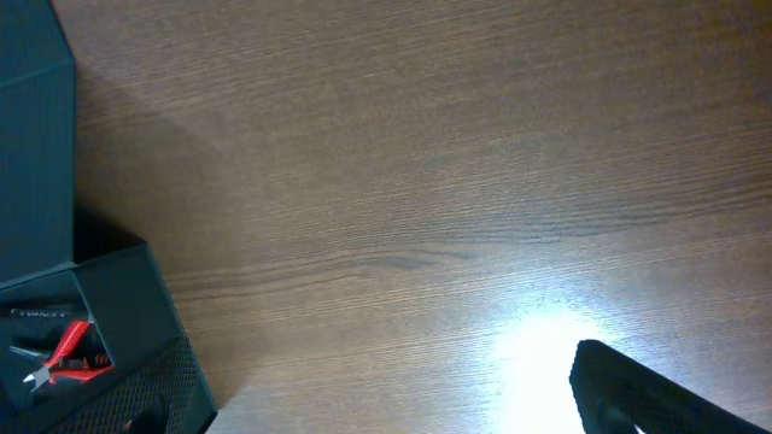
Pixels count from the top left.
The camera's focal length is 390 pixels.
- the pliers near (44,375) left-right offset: left 30.8 cm
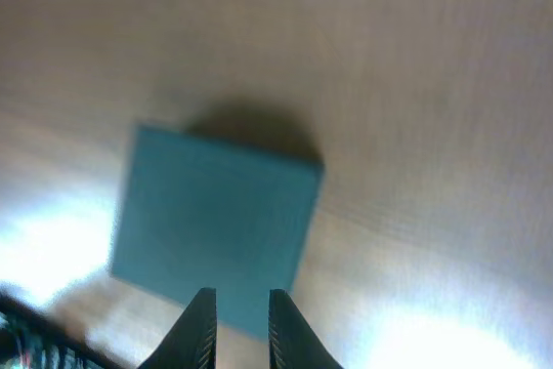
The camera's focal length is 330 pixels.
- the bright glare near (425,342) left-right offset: right 19.7 cm
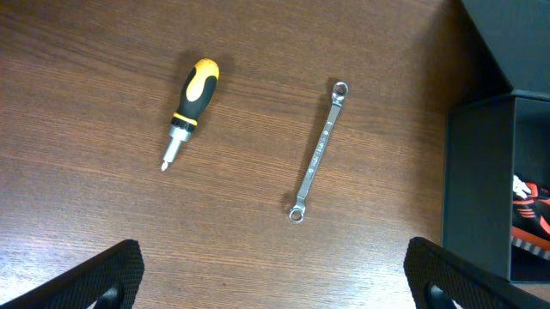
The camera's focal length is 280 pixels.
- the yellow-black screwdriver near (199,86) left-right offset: left 7.3 cm
